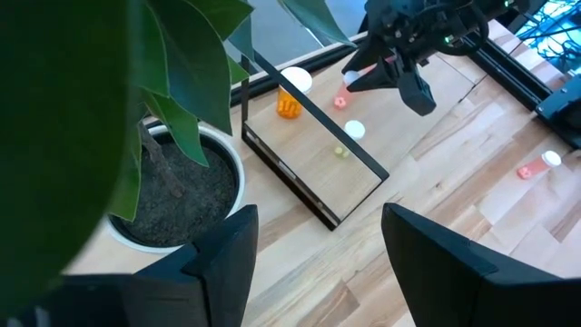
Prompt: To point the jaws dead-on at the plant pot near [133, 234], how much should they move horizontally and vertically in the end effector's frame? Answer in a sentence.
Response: Getting the TCP in line with the plant pot near [133, 234] takes 15.8 centimetres to the left and 9.6 centimetres down.

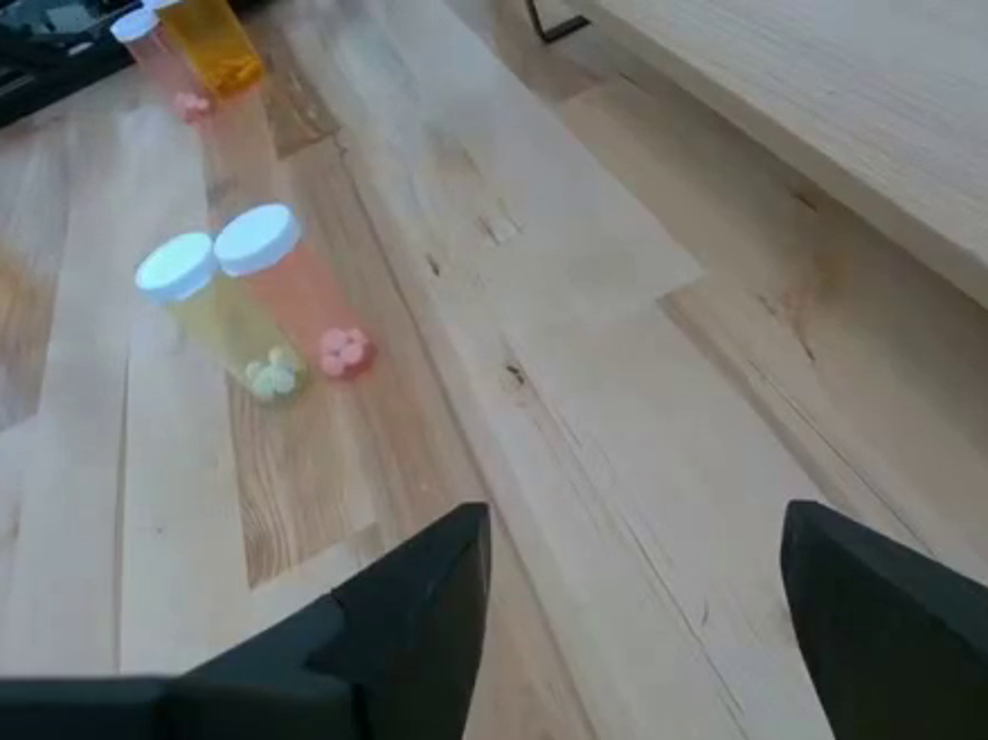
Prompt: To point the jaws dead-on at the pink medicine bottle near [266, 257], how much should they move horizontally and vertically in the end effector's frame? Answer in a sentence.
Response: Getting the TCP in line with the pink medicine bottle near [266, 257] takes 10.6 centimetres to the left and 2.0 centimetres up.

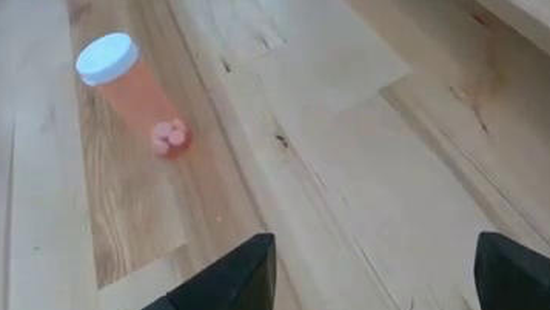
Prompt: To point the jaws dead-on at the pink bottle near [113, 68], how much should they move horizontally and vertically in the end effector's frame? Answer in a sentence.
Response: Getting the TCP in line with the pink bottle near [113, 68] takes 10.6 centimetres to the left and 2.0 centimetres up.

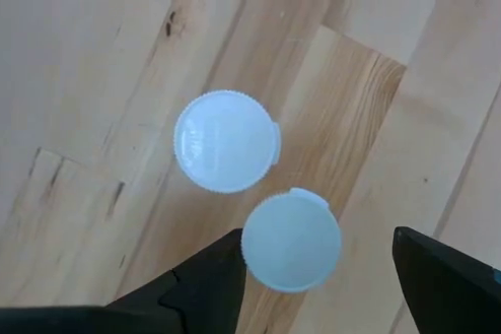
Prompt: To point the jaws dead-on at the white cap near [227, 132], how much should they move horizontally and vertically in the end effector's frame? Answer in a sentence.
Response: Getting the TCP in line with the white cap near [227, 132] takes 2.6 centimetres to the left and 3.9 centimetres up.

